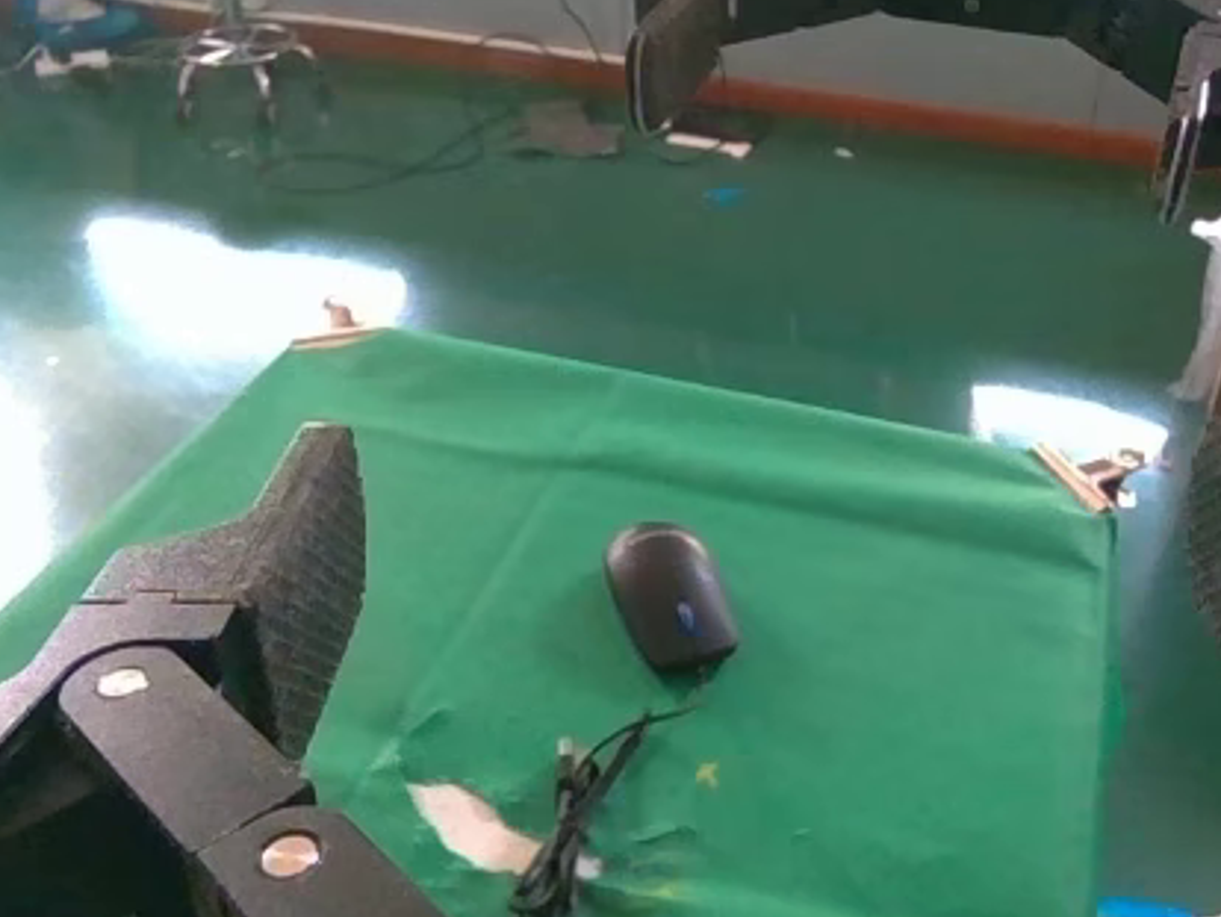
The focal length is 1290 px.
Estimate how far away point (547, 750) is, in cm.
65.3
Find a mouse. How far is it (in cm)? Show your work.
Position in the image: (665, 582)
Edges: (645, 524), (694, 669)
Size in pixels = √((694 - 645)² + (669 - 524)²) = 153 px
Real size ≈ 8.9 cm
Depth = focal length × real size / size in pixels = 1290 × 8.9 / 153 = 75.0 cm
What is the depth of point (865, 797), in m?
0.639
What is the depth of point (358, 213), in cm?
237.1
